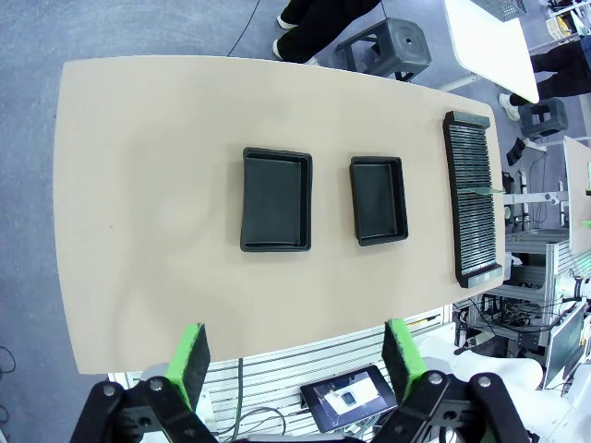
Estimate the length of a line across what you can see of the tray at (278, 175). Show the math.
Physical size ~ 12.9 cm
Opposite edges: (243, 199), (310, 200)
Size in the image = sqrt((310 - 243)**2 + (200 - 199)**2) = 67 px
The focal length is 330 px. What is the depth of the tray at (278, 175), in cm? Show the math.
Distance from the camera = focal length * physical size / size in the image = 330 * 12.9 / 67 = 63.5 cm
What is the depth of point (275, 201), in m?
0.64
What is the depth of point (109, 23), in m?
1.20
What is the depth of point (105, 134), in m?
0.51
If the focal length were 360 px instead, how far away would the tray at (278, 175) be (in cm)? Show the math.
Distance from the camera = focal length * physical size / size in the image = 360 * 12.9 / 67 = 69.3 cm
